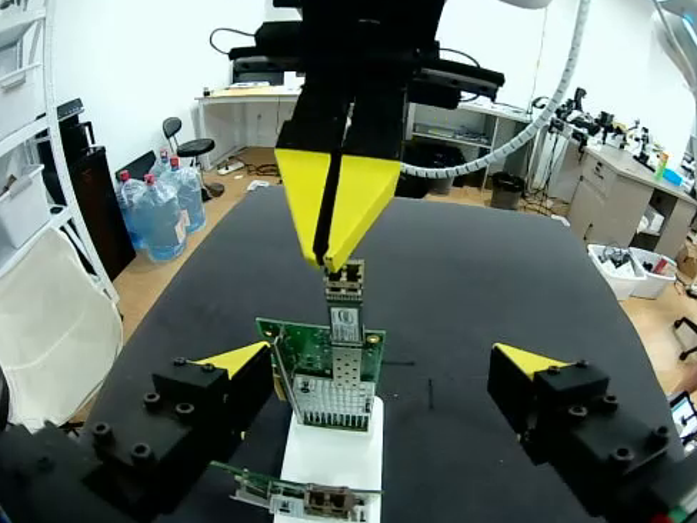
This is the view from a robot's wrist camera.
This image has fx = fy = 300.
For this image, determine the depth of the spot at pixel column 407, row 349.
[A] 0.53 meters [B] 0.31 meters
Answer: B
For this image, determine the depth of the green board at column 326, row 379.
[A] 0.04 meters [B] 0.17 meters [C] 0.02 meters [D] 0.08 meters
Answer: B
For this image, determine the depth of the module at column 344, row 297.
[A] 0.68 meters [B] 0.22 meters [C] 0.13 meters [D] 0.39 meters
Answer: C
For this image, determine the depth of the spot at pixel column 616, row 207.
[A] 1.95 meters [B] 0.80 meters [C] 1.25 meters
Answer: C
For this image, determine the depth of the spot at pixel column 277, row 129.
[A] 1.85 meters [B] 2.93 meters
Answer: B
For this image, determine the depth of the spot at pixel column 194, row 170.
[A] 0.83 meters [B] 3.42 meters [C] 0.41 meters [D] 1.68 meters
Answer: D
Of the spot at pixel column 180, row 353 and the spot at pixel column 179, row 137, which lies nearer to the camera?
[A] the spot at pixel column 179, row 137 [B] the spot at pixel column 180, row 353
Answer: B
